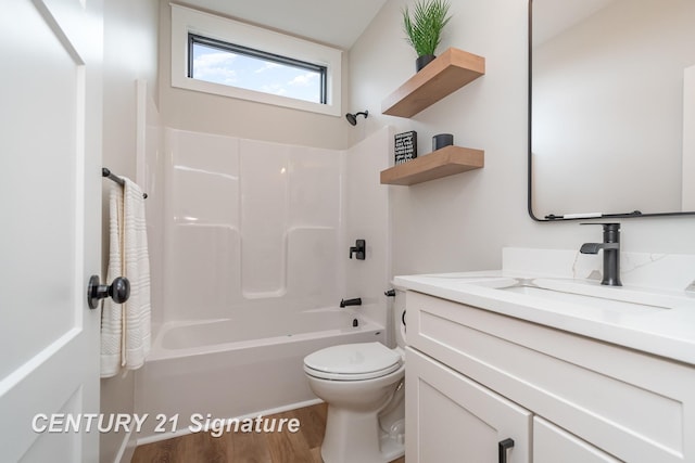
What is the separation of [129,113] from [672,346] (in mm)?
1953

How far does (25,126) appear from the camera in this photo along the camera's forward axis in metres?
0.46

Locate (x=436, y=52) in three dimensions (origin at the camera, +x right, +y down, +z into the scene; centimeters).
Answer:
(48, -97, 167)

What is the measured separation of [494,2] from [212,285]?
2.42 meters

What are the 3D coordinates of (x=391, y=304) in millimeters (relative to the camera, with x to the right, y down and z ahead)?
(296, 489, 2061)

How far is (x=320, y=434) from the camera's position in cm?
168

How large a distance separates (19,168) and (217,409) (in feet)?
5.59

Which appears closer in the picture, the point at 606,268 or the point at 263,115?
the point at 606,268

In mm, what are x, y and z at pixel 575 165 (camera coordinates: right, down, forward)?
(774, -225, 1043)

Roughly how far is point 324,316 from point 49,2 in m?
2.43

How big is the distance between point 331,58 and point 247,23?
74cm

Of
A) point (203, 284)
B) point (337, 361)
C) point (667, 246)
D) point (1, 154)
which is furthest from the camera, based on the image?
point (203, 284)

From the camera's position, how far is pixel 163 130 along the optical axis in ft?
7.34

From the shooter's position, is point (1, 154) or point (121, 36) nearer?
point (1, 154)

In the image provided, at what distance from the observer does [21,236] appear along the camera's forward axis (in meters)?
0.45

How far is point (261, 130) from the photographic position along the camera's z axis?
2549 millimetres

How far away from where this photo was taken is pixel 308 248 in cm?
267

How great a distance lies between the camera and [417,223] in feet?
6.01

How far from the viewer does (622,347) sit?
1.61 feet

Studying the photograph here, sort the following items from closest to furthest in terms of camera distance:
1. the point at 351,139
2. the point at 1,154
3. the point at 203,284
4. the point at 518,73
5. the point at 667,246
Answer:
the point at 1,154, the point at 667,246, the point at 518,73, the point at 203,284, the point at 351,139

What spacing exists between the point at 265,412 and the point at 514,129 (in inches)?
78.1

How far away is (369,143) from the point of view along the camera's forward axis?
7.54ft

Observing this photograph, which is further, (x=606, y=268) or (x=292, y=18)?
(x=292, y=18)
